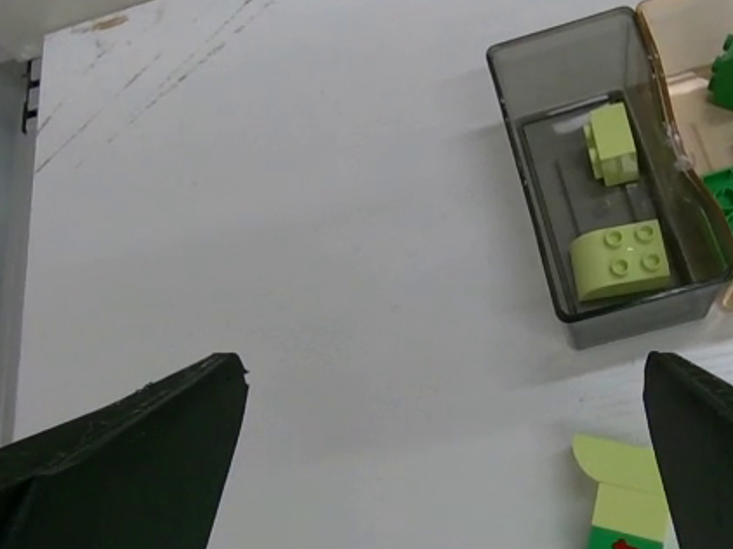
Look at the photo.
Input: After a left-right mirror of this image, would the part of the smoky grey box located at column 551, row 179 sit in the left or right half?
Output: Left.
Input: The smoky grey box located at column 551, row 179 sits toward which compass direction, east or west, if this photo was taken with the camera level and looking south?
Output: West.
